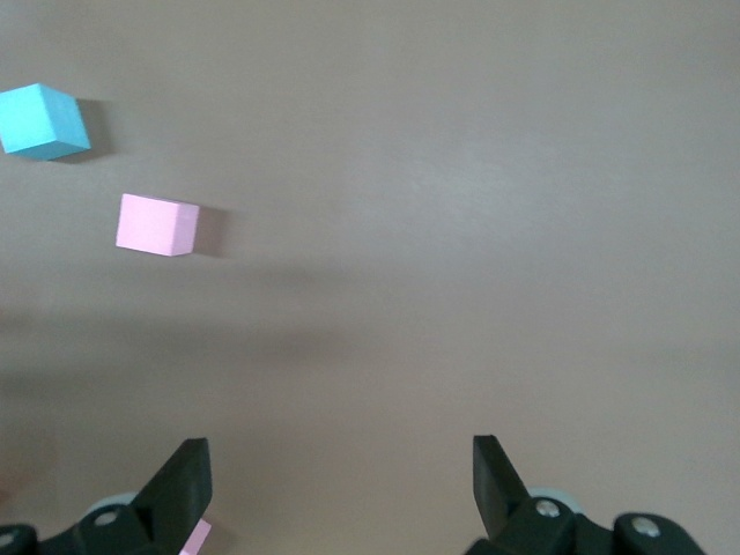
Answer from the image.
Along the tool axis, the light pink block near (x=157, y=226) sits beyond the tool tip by 13.2in.
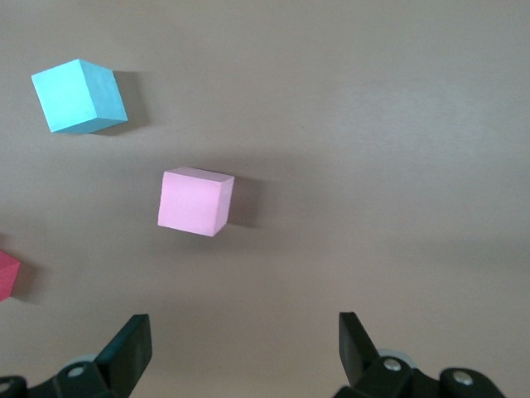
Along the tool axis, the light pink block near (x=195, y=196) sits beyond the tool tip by 6.7in.
